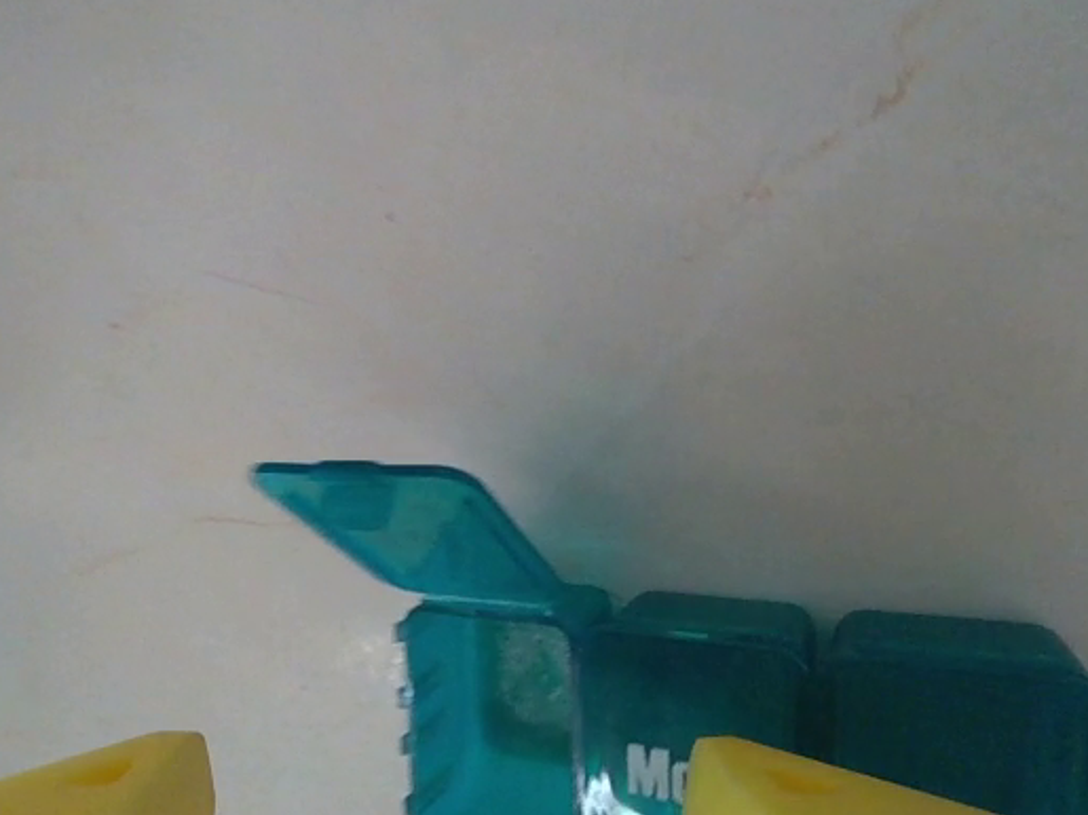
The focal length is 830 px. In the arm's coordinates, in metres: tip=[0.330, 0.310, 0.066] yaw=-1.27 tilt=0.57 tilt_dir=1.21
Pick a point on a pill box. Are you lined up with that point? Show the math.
Pill box: pixel (696, 710)
Going straight down, the gripper lands at: (530, 696)
Offset right in the picture: about 0.023 m
Offset up in the picture: about 0.003 m
Picture right, in the arm's axes = (cos(yaw), sin(yaw)) = (cos(-1.27), sin(-1.27)) = (0.296, -0.955)
Picture up, in the arm's axes = (-sin(yaw), cos(yaw)) = (0.955, 0.296)
Move = offset right * picture right + offset up * picture up = 0.023 * (0.296, -0.955) + 0.003 * (0.955, 0.296) = (0.010, -0.021) m
New position = tip + move = (0.330, 0.310) + (0.010, -0.021) = (0.340, 0.289) m
Distance to move = sqrt(0.010^2 + (-0.021)^2) = 0.023 m
Lined up (within 0.02 m)? 0.023 >= 0.02, so no
